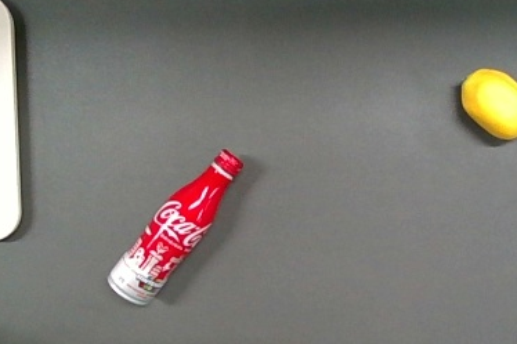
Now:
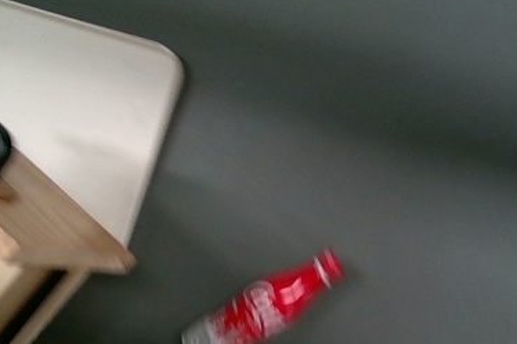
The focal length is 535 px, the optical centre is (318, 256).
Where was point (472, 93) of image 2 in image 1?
out of view
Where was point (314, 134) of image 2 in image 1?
[170, 40]
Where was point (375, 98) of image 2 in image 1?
out of view
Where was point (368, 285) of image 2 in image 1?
[269, 173]
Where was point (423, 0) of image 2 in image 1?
out of view
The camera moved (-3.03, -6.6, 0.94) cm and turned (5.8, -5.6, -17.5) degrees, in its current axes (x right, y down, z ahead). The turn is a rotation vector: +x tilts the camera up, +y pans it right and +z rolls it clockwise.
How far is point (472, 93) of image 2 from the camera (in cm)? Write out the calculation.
Match in image 1: out of view, so can't triangulate
Depth by eye ~ 56.0 cm
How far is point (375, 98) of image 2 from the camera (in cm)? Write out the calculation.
Match in image 1: out of view, so can't triangulate
Depth by eye ~ 57.4 cm
